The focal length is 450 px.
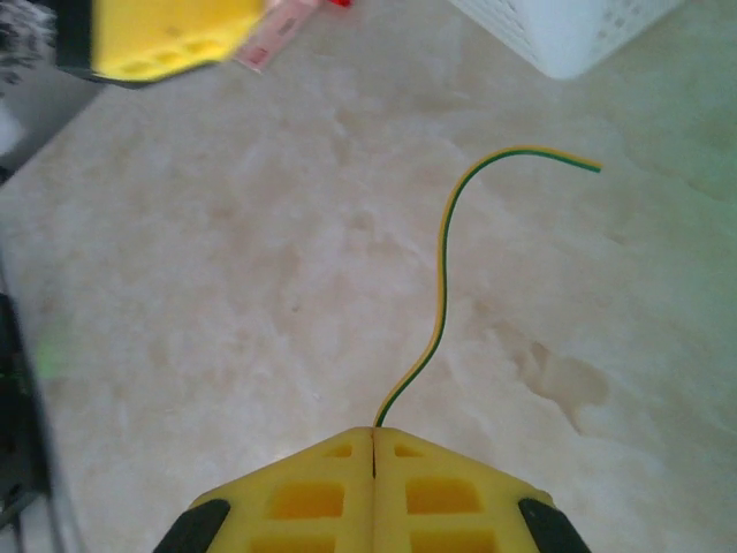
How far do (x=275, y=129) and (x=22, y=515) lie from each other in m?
0.323

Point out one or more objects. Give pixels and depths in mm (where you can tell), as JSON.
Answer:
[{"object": "table", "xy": [230, 288], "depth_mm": 307}, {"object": "white basket", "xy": [576, 29], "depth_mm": 216}, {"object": "single yellow-green strand", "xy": [443, 288]}]

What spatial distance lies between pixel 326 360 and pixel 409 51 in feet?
0.753

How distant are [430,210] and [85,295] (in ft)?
0.938

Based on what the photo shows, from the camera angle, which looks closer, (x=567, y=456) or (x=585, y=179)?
(x=567, y=456)

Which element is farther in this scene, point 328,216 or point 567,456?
point 328,216

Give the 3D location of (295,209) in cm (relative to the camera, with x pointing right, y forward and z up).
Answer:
(-5.1, 31.3, 5.0)

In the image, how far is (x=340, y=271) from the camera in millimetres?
279

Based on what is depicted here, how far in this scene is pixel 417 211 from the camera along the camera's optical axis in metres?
0.274

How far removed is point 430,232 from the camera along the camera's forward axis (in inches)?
10.46

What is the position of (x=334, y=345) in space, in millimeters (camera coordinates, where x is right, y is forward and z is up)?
(-20, 262, -37)

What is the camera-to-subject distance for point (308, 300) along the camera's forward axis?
280 millimetres

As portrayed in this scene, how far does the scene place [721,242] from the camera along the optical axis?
0.206 meters

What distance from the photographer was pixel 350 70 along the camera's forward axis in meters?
0.344

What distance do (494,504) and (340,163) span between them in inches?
10.89

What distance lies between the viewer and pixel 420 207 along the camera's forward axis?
0.274 meters

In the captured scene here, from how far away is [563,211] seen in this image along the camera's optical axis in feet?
0.786

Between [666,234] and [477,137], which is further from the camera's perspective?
[477,137]
